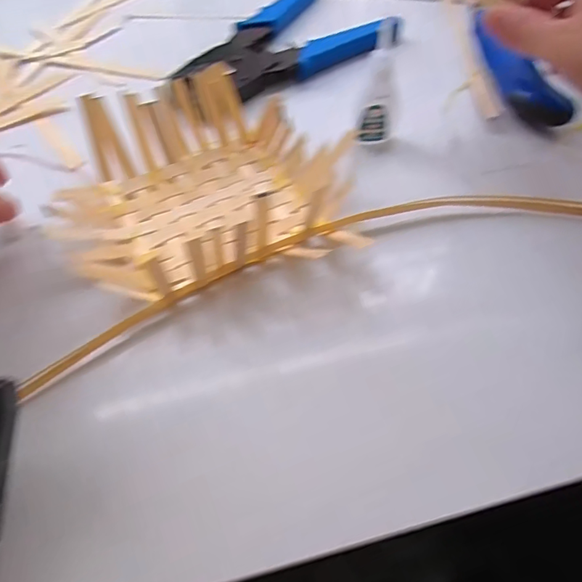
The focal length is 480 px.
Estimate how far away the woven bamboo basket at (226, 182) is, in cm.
28.8
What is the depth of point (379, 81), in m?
0.296
